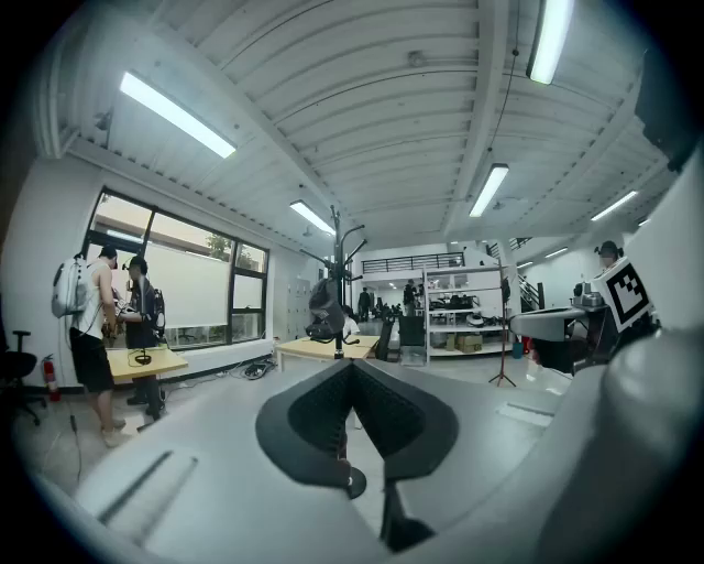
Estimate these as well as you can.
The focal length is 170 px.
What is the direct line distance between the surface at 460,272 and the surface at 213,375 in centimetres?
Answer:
506 cm.
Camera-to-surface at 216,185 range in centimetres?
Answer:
182 cm.
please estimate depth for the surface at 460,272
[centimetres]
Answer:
324 cm.
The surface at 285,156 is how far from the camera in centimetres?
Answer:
139 cm.
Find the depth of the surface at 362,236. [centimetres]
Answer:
380 cm.
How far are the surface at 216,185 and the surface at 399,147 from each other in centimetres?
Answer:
252 cm.
